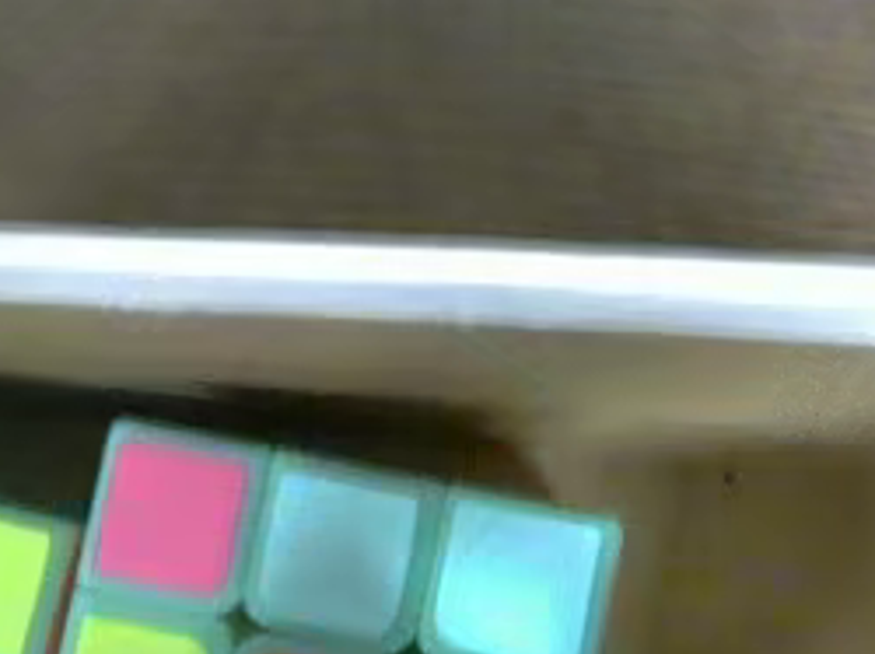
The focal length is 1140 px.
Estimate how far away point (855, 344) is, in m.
0.08
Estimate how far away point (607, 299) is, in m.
0.08
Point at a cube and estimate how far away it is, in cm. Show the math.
Location: (180, 477)
Edges: (155, 605), (190, 433)
Size in the image = sqrt((190 - 155)^2 + (605 - 433)^2) = 176 px
Actual size: about 1.9 cm
Distance = focal length * actual size / size in the image = 1140 * 1.9 / 176 = 12.3 cm
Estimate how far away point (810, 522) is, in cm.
16.7
